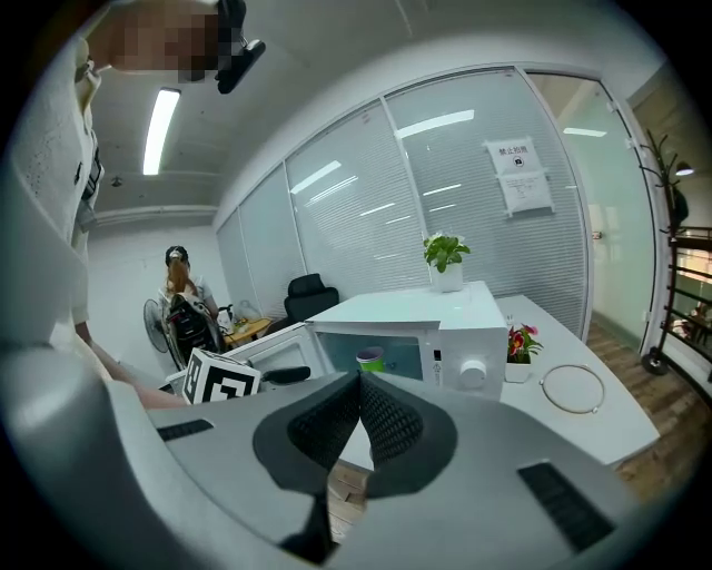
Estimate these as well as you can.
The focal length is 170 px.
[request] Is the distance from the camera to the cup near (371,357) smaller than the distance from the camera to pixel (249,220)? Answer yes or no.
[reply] yes
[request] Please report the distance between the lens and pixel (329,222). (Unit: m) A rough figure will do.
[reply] 1.36 m, roughly.
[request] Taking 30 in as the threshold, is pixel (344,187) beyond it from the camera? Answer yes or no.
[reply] yes
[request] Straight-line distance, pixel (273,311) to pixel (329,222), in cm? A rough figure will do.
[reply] I'd say 140 cm.
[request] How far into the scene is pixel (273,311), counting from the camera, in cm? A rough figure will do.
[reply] It's 203 cm away.
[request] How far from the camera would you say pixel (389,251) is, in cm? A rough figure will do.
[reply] Depth: 118 cm.
